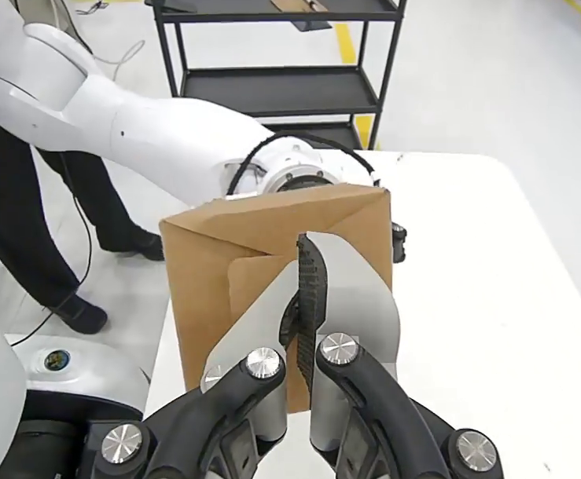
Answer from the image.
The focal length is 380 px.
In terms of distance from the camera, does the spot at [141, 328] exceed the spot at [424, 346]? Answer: yes
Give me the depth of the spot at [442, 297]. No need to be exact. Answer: around 518 millimetres
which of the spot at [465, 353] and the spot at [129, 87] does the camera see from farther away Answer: the spot at [129, 87]
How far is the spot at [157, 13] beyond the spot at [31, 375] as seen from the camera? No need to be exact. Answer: around 340 millimetres
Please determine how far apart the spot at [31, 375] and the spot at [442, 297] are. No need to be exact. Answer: around 805 millimetres
